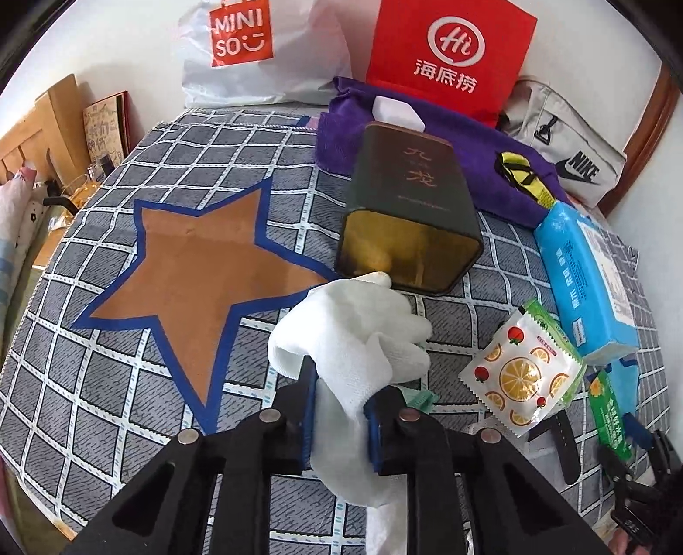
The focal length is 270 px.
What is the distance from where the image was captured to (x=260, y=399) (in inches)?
4.88

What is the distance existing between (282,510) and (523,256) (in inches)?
11.16

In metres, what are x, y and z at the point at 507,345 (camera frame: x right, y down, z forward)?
(0.104, 0.041, 0.141)

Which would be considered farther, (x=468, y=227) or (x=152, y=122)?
(x=152, y=122)

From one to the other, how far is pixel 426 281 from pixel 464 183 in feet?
0.235

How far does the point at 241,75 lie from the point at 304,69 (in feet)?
0.270

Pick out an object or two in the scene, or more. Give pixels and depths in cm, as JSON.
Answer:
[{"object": "dark green tin", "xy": [407, 207], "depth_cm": 13.2}, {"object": "purple towel", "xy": [464, 142], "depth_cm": 33.8}, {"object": "bunched white cloth", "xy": [355, 334], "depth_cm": 10.9}, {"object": "fruit-print sachet", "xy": [523, 371], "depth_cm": 12.9}]

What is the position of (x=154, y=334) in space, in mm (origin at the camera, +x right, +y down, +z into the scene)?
(-113, 32, 131)

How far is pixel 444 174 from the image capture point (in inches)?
6.22

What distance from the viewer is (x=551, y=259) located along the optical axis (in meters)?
0.214

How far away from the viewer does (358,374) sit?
94mm

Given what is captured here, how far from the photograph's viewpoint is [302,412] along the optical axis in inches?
3.07

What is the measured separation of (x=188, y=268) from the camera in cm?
15.9

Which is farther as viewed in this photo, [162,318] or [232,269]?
[232,269]

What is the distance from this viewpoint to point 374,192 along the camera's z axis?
0.446 feet

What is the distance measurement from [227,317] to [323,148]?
0.542 ft

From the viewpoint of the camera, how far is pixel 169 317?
0.139 meters
